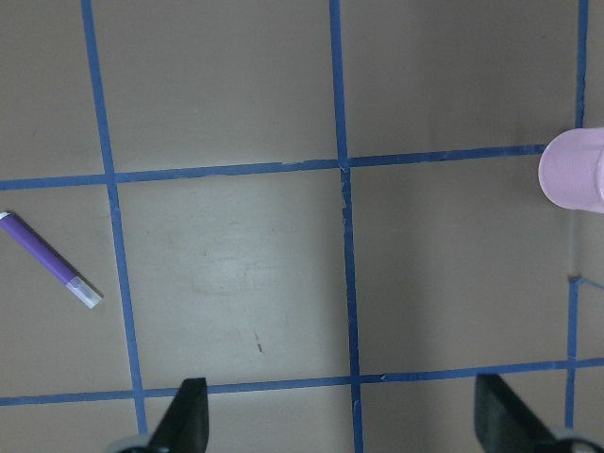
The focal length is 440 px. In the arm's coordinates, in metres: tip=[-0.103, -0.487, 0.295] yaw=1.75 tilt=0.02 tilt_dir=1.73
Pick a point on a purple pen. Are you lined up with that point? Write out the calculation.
Purple pen: at (11, 224)
Where the gripper would land: (313, 250)
Offset right in the image ≈ -0.309 m
Offset up in the image ≈ 0.037 m
Image right, in the arm's axes = (cos(yaw), sin(yaw)) = (cos(1.75), sin(1.75)) = (-0.178, 0.984)
Image up, in the arm's axes = (-sin(yaw), cos(yaw)) = (-0.984, -0.178)
Move = offset right * image right + offset up * image up = -0.309 * (-0.178, 0.984) + 0.037 * (-0.984, -0.178) = (0.019, -0.311) m
Target = tip + move = (-0.103, -0.487) + (0.019, -0.311) = (-0.084, -0.798) m
Distance to move = sqrt(0.019^2 + (-0.311)^2) = 0.312 m
Lined up (within 0.02 m)? 0.312 >= 0.02, so no
